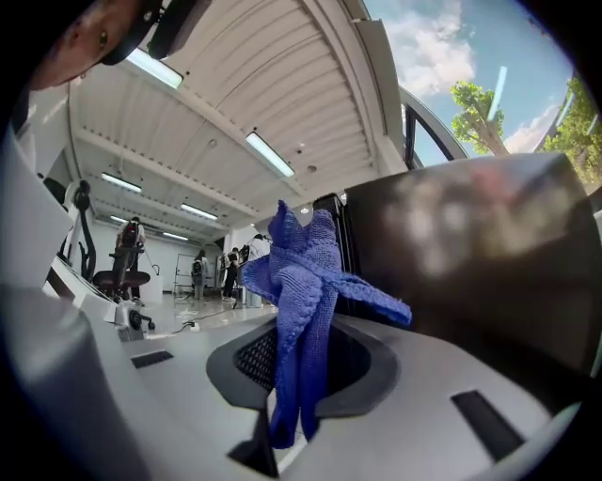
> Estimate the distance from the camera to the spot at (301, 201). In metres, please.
3.93
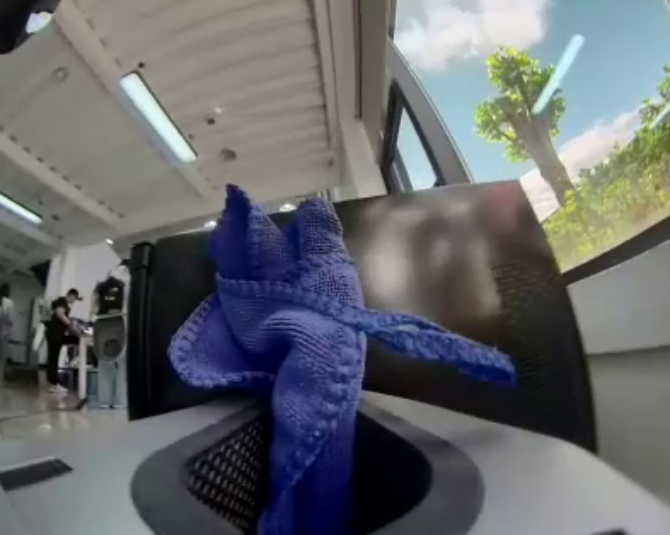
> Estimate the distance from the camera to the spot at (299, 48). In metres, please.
1.96
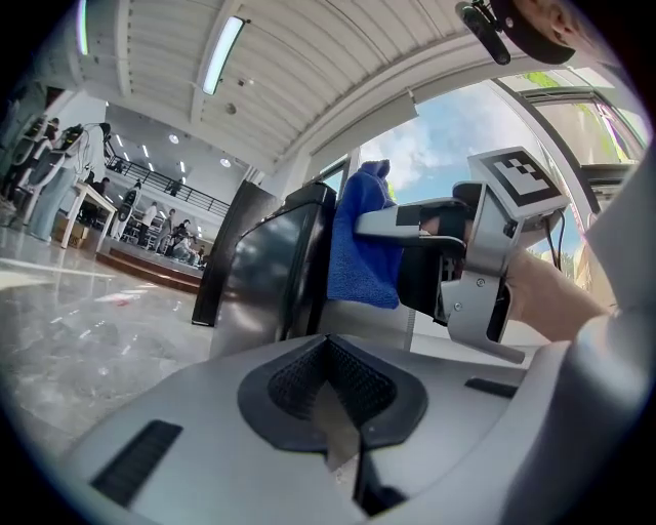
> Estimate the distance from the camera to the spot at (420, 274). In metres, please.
0.15
